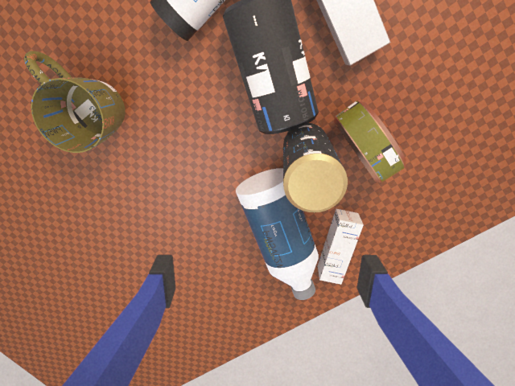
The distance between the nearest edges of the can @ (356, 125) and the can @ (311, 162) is 0.6 inches.
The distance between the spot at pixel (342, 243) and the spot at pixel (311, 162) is 7.0 inches.
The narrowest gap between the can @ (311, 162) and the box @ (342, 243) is 2.7 inches.
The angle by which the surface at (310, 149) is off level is 90°.
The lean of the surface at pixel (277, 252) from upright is 77°.
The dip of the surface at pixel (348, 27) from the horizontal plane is 0°.
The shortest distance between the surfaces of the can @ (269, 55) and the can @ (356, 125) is 0.7 inches.
